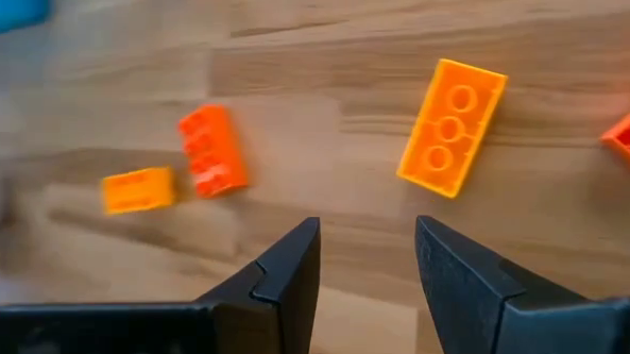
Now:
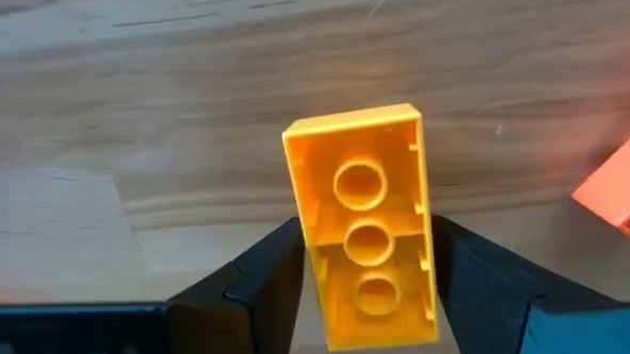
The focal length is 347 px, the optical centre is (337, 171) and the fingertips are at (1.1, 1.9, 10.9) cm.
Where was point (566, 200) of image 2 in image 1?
[596, 146]
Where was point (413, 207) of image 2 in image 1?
[477, 121]
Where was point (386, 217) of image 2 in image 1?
[463, 121]
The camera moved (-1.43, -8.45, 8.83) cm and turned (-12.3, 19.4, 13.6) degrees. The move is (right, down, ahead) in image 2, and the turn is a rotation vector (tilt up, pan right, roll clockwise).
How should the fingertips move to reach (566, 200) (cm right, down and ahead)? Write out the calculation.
Same point in image 1: (596, 146)
Lens distortion: small
With the camera's turn undone = (596, 146) rotated by (12.3, -19.4, -13.6) degrees = (435, 38)
Disparity in y = 38 - 200 = -162 px
Pixels from centre = 38 - 171 = -133 px
Depth = (focal length * move down - pixels from centre * move ahead) / disparity = (347 * (-8.45) - (-133) * 8.83) / (-162) = (-2932.15 - (-1174.39)) / (-162) = -1757.76 / (-162) = 10.9 cm
Right of the camera = (x - centre x) * depth / focal length = (566 - 337) * 10.9 / 347 = 7.2 cm
Down from the camera = (y - centre y) * depth / focal length = (200 - 171) * 10.9 / 347 = 0.9 cm
Offset = (right, down, depth) - fingertips = (7.2, 0.9, 10.9) - (1.1, 1.9, 10.9) = (6.1, -1.0, 0.0) cm
Is that point where the fingertips would close? no
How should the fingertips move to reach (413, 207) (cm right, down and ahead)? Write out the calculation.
Same point in image 1: (477, 121)
Lens distortion: small
With the camera's turn undone = (477, 121) rotated by (12.3, -19.4, -13.6) degrees = (334, 29)
Disparity in y = 29 - 207 = -178 px
Pixels from centre = 29 - 171 = -142 px
Depth = (focal length * move down - pixels from centre * move ahead) / disparity = (347 * (-8.45) - (-142) * 8.83) / (-178) = (-2932.15 - (-1253.86)) / (-178) = -1678.29 / (-178) = 9.4 cm
Right of the camera = (x - centre x) * depth / focal length = (413 - 337) * 9.4 / 347 = 2.1 cm
Down from the camera = (y - centre y) * depth / focal length = (207 - 171) * 9.4 / 347 = 1.0 cm
Offset = (right, down, depth) - fingertips = (2.1, 1.0, 9.4) - (1.1, 1.9, 10.9) = (1.0, -0.9, -1.5) cm
Is that point where the fingertips would close? maybe
